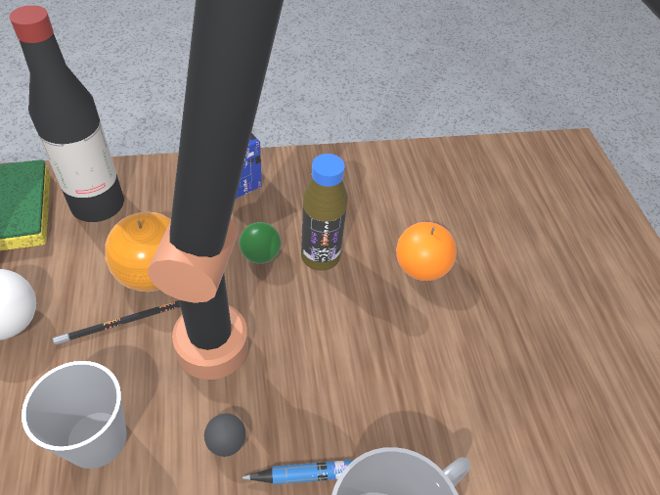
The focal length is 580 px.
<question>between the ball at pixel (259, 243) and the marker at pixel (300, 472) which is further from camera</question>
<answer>The ball, by depth.</answer>
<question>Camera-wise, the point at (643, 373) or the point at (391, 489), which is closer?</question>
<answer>Pretty sure it's the point at (391, 489).</answer>
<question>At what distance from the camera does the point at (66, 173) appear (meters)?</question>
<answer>0.593 m.</answer>
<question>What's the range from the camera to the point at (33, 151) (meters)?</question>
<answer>About 1.695 m.</answer>
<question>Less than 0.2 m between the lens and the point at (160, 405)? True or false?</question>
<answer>False</answer>
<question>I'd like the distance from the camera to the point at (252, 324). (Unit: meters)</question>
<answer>I'd say 0.583 m.</answer>
